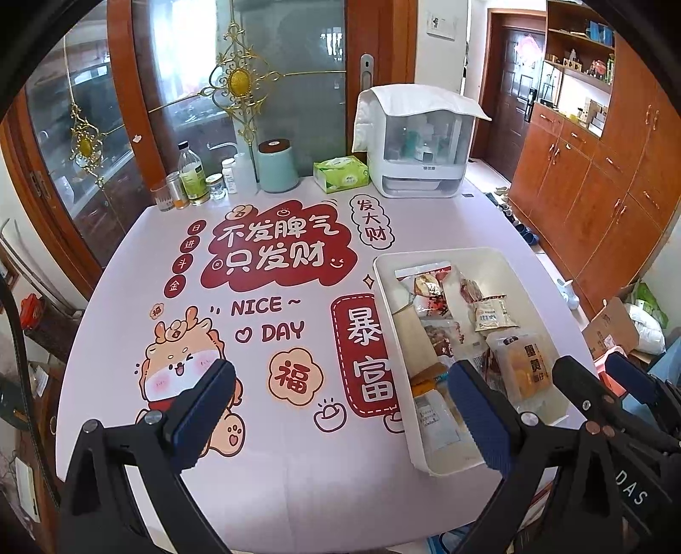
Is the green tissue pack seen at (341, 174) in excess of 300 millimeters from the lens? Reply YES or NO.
YES
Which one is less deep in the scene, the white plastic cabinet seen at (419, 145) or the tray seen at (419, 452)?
tray
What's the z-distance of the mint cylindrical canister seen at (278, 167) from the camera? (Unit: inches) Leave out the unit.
23.5
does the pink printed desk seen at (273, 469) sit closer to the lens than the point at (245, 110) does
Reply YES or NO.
YES
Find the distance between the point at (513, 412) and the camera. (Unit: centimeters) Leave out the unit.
6.7
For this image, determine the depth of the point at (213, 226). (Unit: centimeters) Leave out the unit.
57.3
